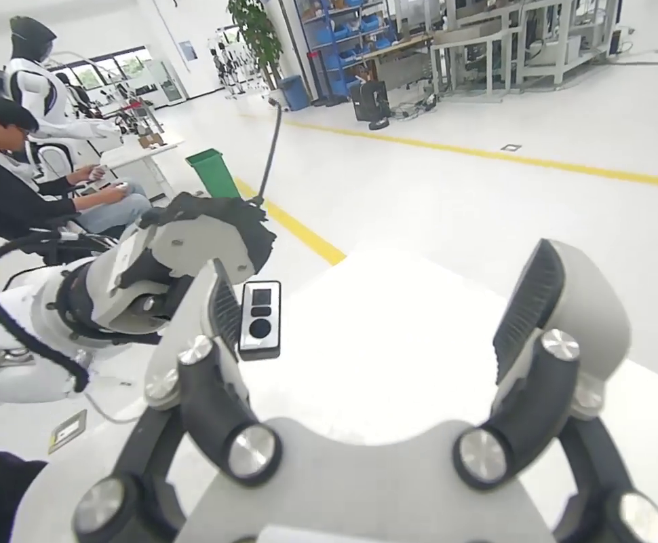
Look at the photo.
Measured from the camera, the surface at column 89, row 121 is 213.2 centimeters away.
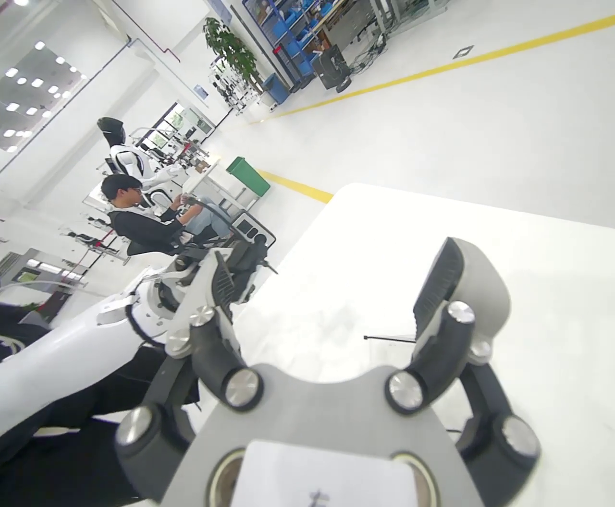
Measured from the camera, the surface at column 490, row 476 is 5.0 centimeters away.
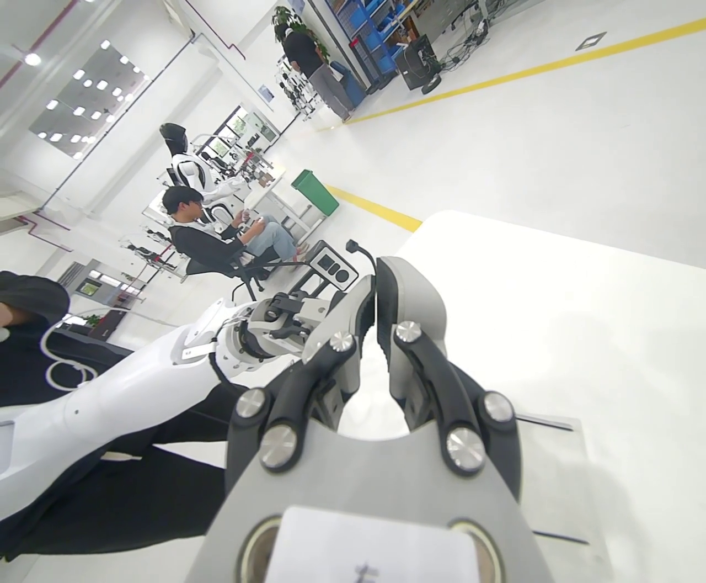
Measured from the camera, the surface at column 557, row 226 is 108.8 centimeters away.
